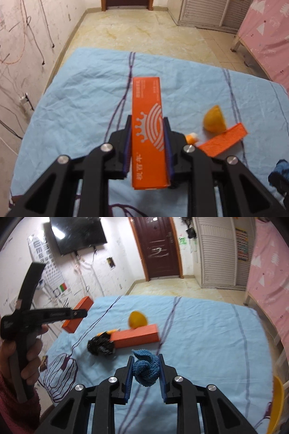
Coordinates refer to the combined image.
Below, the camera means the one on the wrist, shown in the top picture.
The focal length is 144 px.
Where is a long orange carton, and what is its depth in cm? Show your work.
Location: (147, 108)
Edge pixels: (131, 133), (163, 133)
Size in pixels = 163 - 131 = 32 px
Physical size ~ 2.3 cm
Distance from the camera = focal length * physical size / size in pixels = 144 * 2.3 / 32 = 10.3 cm
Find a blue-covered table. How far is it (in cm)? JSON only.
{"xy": [80, 90], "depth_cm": 22.6}
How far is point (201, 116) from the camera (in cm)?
21.6
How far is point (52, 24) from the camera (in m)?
1.055
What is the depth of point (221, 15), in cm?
187.5
